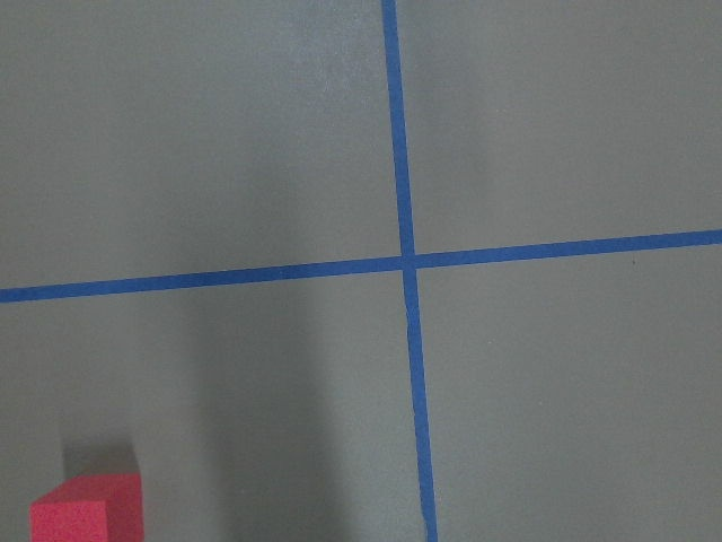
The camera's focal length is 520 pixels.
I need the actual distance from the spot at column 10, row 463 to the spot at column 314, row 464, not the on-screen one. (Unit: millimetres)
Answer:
225
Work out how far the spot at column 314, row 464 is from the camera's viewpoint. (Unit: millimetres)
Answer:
380
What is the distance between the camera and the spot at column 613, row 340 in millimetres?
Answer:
378
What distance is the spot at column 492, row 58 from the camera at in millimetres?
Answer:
381
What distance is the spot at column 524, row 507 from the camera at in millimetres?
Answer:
378
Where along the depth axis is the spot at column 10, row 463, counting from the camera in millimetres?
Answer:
383
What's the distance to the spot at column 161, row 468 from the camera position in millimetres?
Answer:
382
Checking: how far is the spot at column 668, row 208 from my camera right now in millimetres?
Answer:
378
